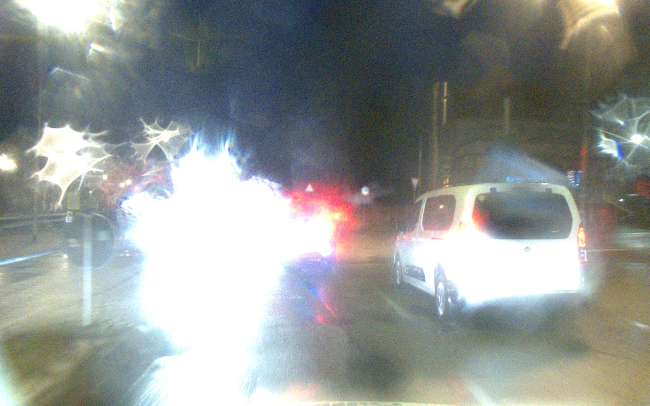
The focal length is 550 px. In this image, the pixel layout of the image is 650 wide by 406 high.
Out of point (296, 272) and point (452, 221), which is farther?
point (296, 272)

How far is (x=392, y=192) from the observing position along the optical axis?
118 feet

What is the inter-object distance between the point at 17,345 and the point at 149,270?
9721 mm

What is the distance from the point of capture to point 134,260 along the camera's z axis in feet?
20.0

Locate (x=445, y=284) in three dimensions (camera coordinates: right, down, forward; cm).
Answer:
(156, 110, 738)

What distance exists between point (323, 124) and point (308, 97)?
2491mm

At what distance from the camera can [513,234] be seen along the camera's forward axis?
6297mm

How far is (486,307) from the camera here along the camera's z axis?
6233 millimetres

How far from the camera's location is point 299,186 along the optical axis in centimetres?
4973

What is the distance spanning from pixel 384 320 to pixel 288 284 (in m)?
4.47

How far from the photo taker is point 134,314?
8.55 m

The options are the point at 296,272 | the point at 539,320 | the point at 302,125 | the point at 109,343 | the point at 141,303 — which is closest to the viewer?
the point at 109,343

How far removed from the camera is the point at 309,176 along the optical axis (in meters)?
49.8

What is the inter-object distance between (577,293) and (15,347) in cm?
643

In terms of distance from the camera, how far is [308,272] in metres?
12.4

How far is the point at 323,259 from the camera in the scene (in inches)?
491

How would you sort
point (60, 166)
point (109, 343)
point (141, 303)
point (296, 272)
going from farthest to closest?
point (60, 166) > point (296, 272) > point (141, 303) > point (109, 343)

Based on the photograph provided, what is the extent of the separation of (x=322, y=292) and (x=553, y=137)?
3565 centimetres

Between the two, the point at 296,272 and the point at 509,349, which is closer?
the point at 509,349

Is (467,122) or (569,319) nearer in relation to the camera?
(569,319)

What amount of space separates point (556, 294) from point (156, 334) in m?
4.92

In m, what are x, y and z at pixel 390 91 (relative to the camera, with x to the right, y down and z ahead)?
(4.13, -7.11, 37.78)

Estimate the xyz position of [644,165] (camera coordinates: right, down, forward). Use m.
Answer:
(34.95, -3.58, 60.73)
